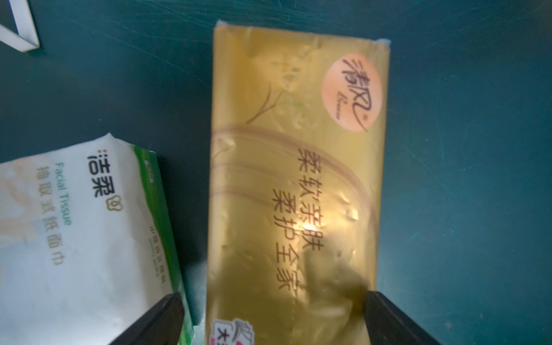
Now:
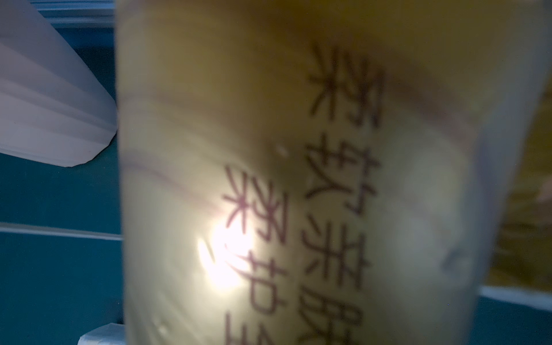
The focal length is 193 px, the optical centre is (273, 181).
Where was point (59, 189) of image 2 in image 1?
out of view
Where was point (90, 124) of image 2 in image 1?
out of view
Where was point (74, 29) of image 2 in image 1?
out of view
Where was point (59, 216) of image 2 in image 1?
out of view
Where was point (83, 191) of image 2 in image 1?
out of view
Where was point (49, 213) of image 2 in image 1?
out of view
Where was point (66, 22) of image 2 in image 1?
out of view
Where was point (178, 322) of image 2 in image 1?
moved
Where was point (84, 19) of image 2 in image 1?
out of view
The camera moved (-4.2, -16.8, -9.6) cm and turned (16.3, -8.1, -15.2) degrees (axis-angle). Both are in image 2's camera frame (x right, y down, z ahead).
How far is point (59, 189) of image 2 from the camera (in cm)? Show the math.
In image 1: out of view, so can't triangulate
Depth ≈ 32.3 cm
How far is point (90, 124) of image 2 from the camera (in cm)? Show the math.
In image 1: out of view, so can't triangulate
Depth ≈ 29.7 cm
